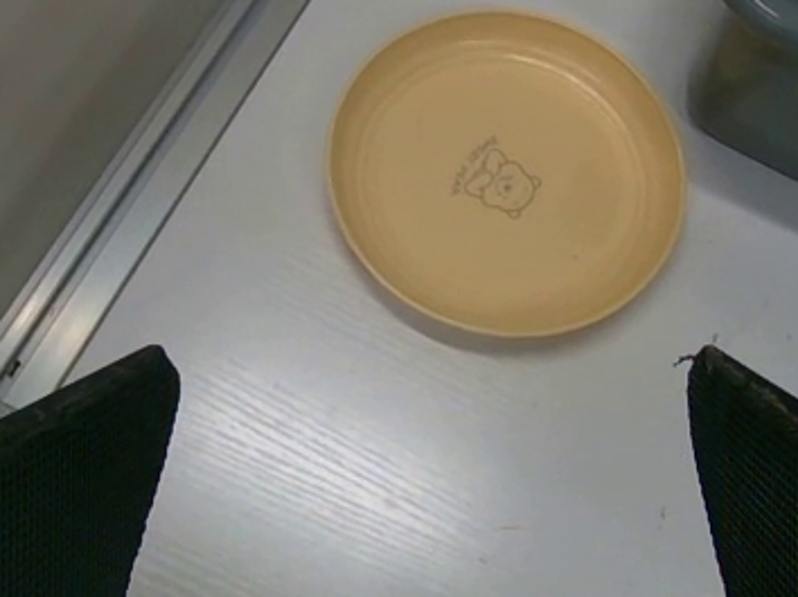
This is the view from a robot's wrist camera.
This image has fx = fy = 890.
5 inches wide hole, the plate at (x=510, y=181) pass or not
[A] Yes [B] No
[B] No
